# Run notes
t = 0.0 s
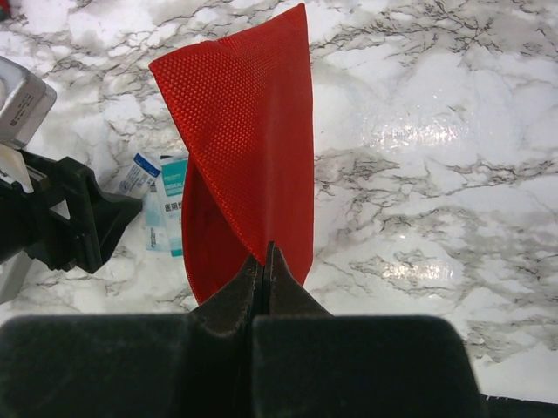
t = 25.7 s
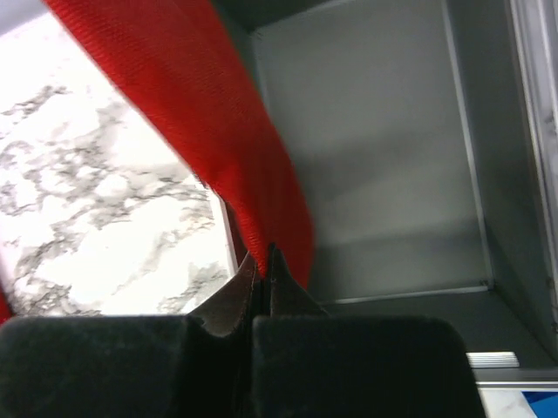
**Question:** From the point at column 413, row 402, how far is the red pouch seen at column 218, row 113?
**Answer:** Roughly 12 cm

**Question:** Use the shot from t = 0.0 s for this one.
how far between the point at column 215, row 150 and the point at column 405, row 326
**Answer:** Roughly 8 cm

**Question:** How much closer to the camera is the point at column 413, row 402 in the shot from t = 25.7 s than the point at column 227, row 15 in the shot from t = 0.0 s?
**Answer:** 29 cm

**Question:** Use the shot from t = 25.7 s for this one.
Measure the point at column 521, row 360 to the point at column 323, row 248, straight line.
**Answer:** Roughly 16 cm

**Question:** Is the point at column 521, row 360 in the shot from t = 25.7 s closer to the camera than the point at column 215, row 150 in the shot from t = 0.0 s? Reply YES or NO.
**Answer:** NO

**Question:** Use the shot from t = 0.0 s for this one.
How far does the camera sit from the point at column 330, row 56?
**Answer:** Roughly 30 cm

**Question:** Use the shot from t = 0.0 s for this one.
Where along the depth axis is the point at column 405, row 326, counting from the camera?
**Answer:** Roughly 3 cm

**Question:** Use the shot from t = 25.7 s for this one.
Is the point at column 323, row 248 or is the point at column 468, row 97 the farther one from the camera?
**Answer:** The point at column 323, row 248

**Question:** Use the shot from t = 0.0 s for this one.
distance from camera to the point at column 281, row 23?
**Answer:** Roughly 15 cm

